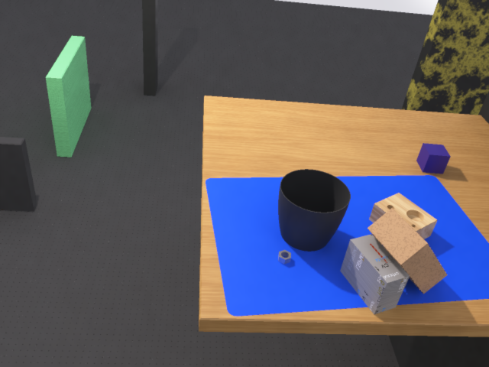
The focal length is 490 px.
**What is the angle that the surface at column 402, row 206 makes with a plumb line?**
90°

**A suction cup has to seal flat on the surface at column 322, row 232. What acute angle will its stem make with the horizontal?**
9°

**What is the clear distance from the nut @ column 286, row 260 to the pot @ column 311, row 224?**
0.8 inches

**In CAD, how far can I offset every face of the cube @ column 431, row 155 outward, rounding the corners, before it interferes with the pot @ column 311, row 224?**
11.8 inches

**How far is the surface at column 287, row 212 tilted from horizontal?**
85°

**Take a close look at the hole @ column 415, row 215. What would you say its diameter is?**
1.2 inches

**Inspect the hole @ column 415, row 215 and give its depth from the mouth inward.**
0.4 inches

